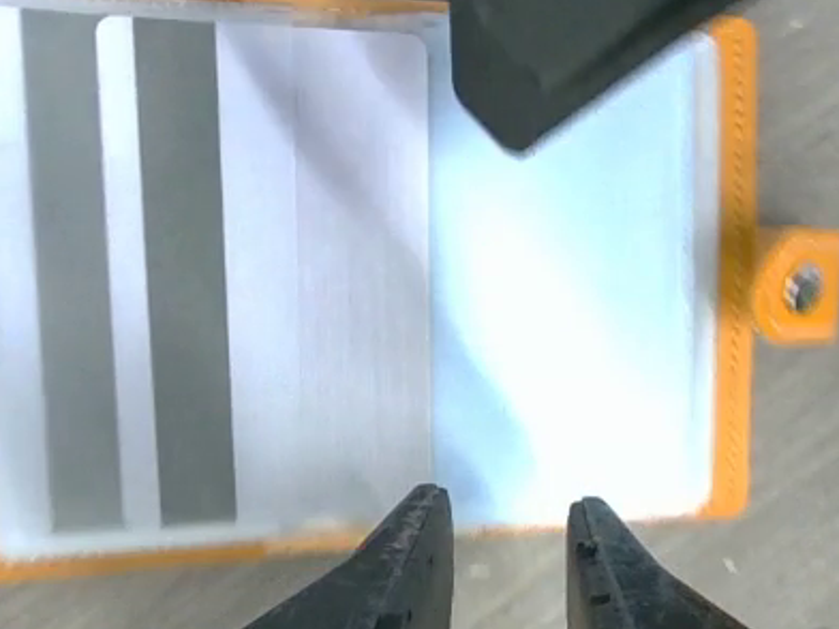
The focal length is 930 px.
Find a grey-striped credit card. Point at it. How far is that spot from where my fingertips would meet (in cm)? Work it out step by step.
Where the fingertips would meet: at (504, 512), depth ~ 14.9 cm
Grey-striped credit card: at (195, 176), depth ~ 16.6 cm
Forward = object depth - fingertip depth = 16.6 - 14.9 = 1.7 cm
Right of the fingertips ~ -5.6 cm
Down from the fingertips ~ -5.8 cm
Straight-line distance = sqrt(forward**2 + right**2 + down**2) = sqrt(1.7**2 + (-5.6)**2 + (-5.8)**2) = 8.2 cm
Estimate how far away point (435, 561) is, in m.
0.12
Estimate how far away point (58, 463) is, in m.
0.17
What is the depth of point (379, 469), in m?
0.18
